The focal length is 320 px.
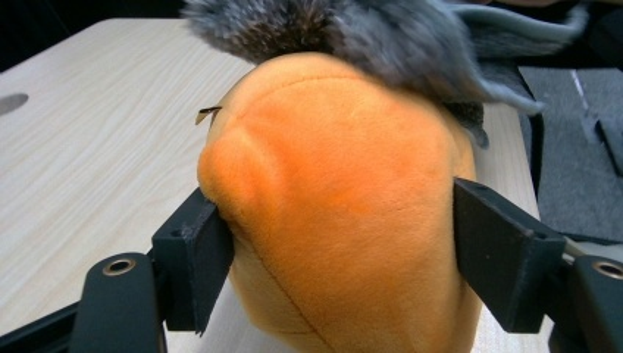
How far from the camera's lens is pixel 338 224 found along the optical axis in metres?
0.077

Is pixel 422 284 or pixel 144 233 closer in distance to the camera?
pixel 422 284

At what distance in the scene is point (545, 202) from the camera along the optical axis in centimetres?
100.5

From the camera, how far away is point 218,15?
0.361 feet

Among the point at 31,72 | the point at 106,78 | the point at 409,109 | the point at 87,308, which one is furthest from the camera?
the point at 31,72

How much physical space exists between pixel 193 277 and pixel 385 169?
0.051 metres

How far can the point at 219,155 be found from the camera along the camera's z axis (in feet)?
0.263

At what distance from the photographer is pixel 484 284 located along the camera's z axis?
0.077m

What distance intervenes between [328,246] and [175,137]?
24.4cm

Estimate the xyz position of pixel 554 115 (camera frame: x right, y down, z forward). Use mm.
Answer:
(987, -249, 1284)

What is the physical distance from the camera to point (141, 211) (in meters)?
0.225

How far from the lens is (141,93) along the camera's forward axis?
0.340 metres

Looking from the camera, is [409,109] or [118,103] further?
[118,103]

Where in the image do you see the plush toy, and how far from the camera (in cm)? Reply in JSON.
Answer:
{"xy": [346, 191], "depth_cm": 7.8}

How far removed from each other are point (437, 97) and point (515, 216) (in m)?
0.054

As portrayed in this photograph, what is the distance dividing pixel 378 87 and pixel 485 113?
0.665 ft

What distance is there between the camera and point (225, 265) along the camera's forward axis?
8.3 cm

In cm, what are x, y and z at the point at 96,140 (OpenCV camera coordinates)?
(-19.7, -3.3, 28.9)
